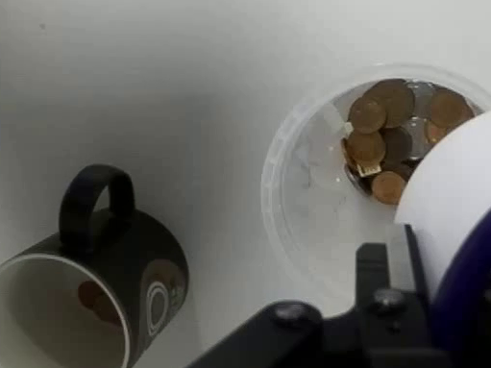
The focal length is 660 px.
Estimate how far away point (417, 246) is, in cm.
16.3
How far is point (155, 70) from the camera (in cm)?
39.5
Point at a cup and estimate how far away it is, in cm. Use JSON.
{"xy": [82, 298], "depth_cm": 43.6}
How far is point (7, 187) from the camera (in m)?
0.438
